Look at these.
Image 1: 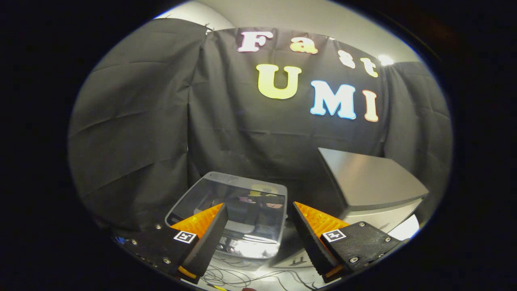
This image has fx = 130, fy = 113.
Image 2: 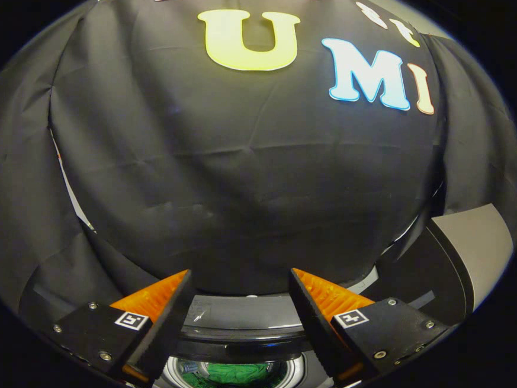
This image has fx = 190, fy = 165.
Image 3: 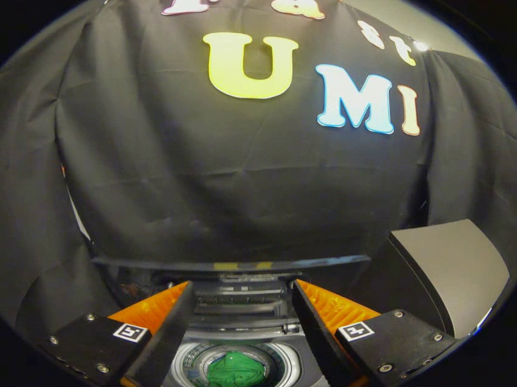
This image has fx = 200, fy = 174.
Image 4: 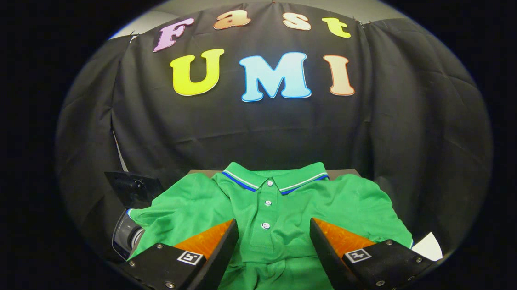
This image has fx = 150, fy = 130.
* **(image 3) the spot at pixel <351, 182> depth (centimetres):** 81.5
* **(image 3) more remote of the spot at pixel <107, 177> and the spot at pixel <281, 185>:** spot at pixel <281, 185>
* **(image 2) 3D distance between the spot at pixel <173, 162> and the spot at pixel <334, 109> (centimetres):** 51.9
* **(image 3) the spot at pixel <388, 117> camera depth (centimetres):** 70.7
